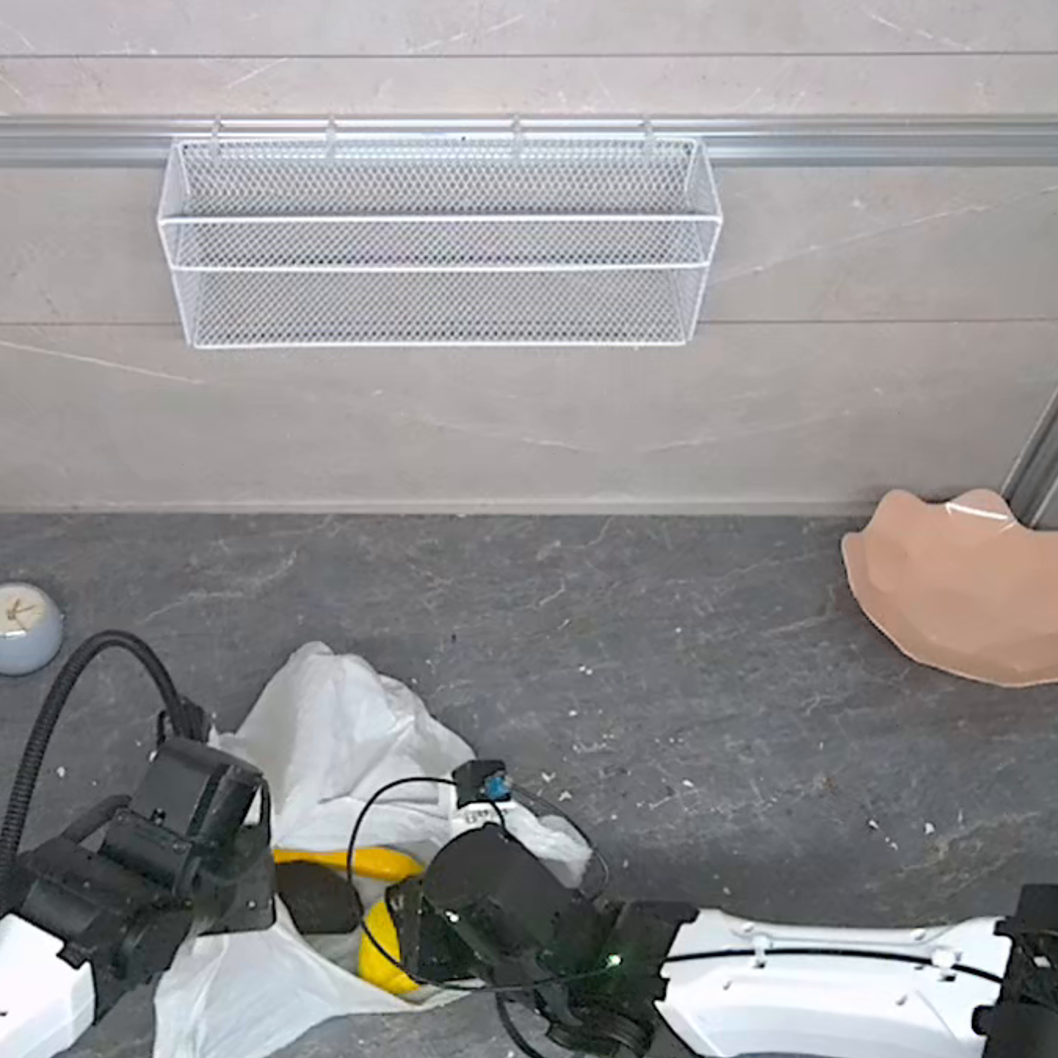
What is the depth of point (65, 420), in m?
1.165
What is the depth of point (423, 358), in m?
1.116
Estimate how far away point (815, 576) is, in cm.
117.5
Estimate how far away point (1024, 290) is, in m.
1.056
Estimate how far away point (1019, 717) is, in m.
1.063
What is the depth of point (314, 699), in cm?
88.1
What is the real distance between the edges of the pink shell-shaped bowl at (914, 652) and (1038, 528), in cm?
19.4
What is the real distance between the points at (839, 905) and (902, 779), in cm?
14.7
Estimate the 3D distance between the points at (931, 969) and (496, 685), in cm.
61.2
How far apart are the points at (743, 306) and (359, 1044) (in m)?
0.739
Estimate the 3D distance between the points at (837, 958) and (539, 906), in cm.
16.8
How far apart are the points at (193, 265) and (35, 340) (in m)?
0.281
